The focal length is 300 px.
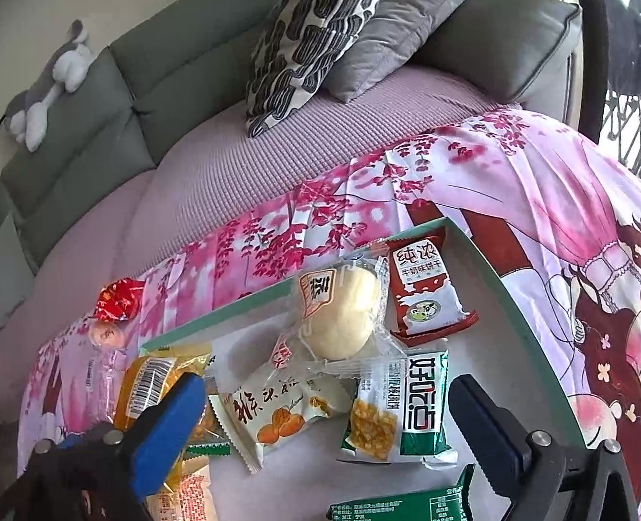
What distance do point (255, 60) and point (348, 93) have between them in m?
0.20

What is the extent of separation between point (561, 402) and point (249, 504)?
0.20 meters

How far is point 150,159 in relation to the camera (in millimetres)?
813

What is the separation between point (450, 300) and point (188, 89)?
89.3 cm

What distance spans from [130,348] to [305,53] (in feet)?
1.54

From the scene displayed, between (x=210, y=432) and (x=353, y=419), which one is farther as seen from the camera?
(x=210, y=432)

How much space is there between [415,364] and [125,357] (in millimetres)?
291

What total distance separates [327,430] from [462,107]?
1.469 feet

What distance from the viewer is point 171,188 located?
488 mm

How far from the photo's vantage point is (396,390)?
14.0 centimetres

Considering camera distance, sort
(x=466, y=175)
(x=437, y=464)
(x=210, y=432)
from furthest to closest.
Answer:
(x=466, y=175) → (x=210, y=432) → (x=437, y=464)

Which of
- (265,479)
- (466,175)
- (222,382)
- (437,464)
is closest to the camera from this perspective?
(437,464)

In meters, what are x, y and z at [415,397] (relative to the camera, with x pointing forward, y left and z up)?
(0.134, -0.049, -0.070)

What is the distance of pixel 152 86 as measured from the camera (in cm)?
70.7

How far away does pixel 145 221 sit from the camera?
46.1 cm

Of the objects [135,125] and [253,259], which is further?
[135,125]

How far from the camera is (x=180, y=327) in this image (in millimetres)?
229

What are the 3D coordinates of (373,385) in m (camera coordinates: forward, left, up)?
(0.147, -0.029, -0.067)

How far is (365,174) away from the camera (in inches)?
12.18

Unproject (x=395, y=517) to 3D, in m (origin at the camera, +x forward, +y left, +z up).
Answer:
(0.097, -0.036, -0.122)

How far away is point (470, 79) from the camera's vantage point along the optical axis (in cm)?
38.0

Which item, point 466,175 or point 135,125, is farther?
point 135,125

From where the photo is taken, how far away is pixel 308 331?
0.16 m
